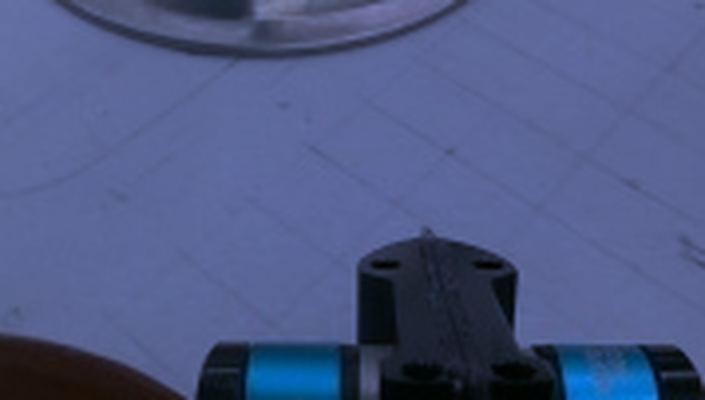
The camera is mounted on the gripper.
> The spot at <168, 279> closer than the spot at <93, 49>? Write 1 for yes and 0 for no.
1
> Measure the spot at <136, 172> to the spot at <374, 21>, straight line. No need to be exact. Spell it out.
Seven centimetres.
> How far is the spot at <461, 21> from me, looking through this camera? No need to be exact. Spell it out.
Twenty-three centimetres.
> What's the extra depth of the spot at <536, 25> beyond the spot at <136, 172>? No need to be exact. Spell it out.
Four centimetres.
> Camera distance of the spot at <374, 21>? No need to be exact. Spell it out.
Twenty-two centimetres.
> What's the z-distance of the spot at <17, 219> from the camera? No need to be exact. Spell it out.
Eighteen centimetres.
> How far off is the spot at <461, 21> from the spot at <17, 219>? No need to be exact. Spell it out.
Twelve centimetres.
